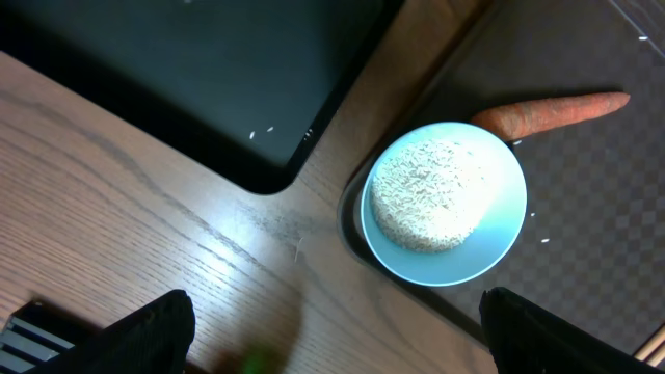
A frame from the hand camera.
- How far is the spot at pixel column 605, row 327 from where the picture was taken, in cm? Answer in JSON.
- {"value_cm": 32.1}
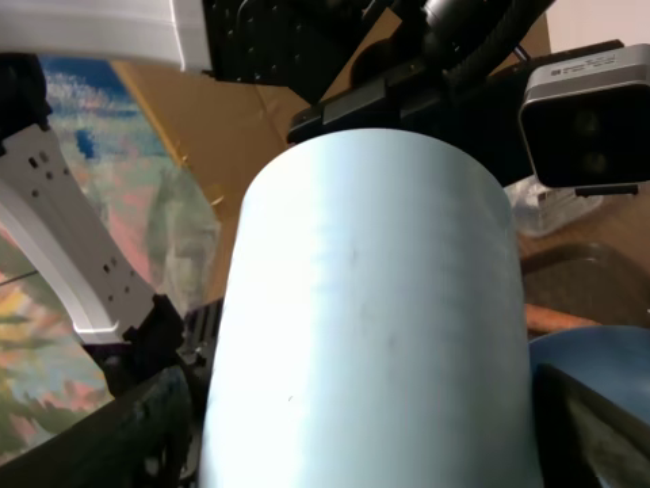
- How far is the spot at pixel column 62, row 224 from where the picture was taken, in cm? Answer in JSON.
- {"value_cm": 36.8}
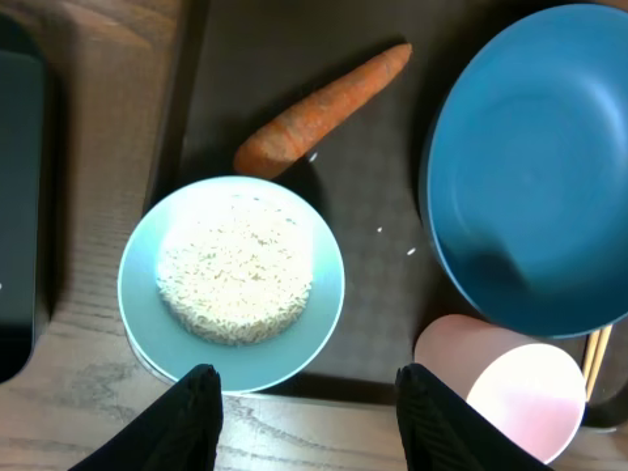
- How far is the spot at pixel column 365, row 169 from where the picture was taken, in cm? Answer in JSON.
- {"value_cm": 28.0}
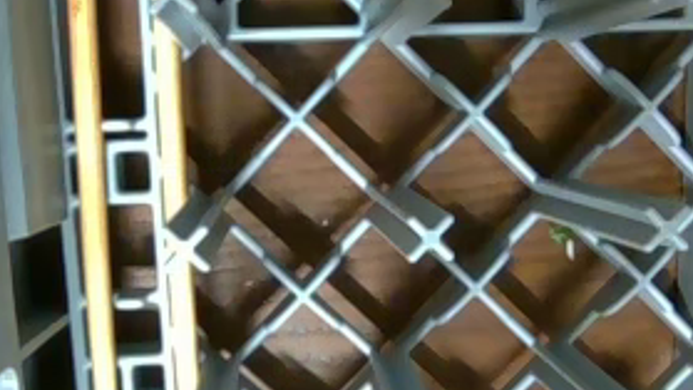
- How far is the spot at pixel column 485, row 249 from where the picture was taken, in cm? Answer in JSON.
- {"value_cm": 26.1}
